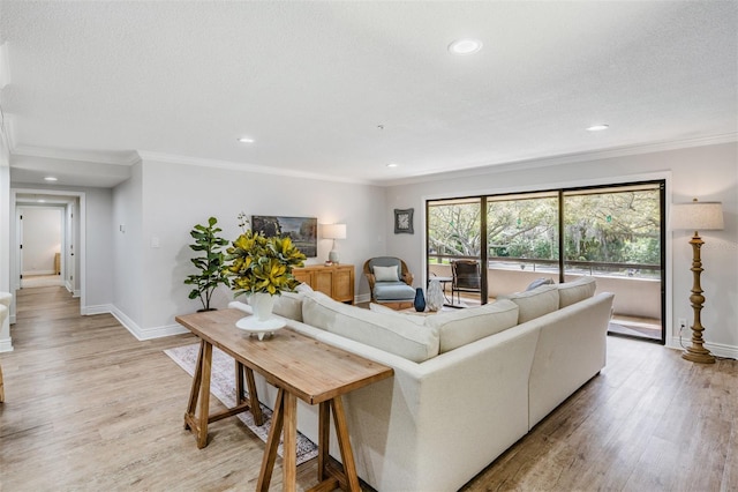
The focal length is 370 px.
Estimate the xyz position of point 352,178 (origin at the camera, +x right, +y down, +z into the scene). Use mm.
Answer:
(-294, -1188, 6527)

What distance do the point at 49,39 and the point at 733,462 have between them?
14.2 feet

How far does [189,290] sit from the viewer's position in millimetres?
4820

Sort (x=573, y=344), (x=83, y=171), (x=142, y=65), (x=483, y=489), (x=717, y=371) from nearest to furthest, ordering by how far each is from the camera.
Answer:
(x=483, y=489), (x=142, y=65), (x=573, y=344), (x=717, y=371), (x=83, y=171)

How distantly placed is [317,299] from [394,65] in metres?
1.49

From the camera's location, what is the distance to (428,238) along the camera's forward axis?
6.61 metres

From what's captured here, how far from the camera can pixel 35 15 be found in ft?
5.59

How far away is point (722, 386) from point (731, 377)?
33cm

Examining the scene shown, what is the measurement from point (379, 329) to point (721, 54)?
2420 mm

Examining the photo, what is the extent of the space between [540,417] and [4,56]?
385 centimetres

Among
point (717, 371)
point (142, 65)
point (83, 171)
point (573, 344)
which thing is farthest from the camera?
point (83, 171)

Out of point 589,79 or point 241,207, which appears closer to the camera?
point 589,79

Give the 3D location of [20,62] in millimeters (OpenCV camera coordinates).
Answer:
(-2022, -1059, 2148)

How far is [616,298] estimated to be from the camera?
467 cm

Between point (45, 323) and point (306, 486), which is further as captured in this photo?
point (45, 323)

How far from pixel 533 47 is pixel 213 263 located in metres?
4.02

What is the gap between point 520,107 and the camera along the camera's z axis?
116 inches

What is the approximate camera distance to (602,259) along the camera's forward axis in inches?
184

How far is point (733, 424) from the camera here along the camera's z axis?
2.47 meters

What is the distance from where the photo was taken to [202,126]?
134 inches

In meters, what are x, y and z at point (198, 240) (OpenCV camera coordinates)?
(-2.08, -0.06, 4.53)

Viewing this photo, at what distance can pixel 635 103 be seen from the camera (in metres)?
2.82

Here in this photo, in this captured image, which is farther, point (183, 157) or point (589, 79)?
point (183, 157)
